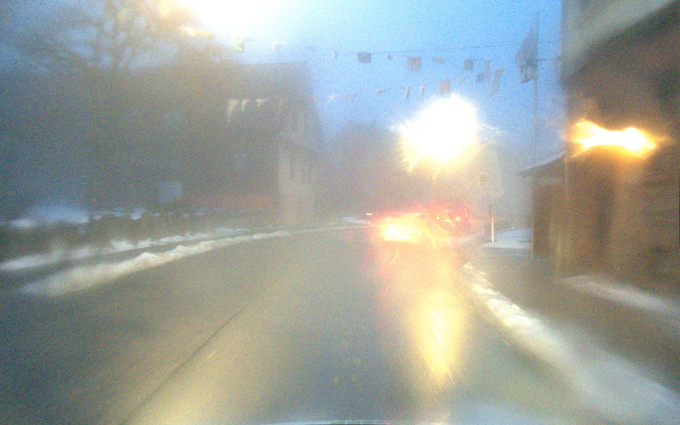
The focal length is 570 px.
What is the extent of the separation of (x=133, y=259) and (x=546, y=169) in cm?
1088

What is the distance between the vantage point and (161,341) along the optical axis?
602cm

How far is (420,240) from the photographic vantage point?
72.3 ft

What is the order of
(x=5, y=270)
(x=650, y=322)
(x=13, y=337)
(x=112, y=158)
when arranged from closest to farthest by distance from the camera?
(x=13, y=337)
(x=650, y=322)
(x=5, y=270)
(x=112, y=158)

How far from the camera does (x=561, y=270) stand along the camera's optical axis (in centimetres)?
1295

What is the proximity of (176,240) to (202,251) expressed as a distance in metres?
3.20

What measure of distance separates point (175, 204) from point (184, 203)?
407mm

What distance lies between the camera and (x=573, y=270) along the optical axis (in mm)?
12484

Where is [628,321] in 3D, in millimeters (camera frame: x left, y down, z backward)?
(-3833, 1453, -7744)

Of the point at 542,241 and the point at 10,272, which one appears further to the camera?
the point at 542,241

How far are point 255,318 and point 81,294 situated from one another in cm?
344

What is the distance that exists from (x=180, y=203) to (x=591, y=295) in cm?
1644

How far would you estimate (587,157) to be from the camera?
13.7m

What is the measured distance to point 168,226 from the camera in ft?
62.1

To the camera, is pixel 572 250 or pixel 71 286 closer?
pixel 71 286

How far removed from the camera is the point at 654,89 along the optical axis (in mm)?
10880

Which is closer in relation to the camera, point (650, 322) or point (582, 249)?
point (650, 322)

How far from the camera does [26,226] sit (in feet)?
41.1

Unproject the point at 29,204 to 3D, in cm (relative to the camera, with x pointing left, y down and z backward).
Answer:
(729, -11, -1322)

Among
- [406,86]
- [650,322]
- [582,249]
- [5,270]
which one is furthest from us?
[406,86]

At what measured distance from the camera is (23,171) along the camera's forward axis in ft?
52.7

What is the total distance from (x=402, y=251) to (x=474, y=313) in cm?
1335

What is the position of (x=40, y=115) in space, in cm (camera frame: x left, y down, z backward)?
(847, -248, -1588)
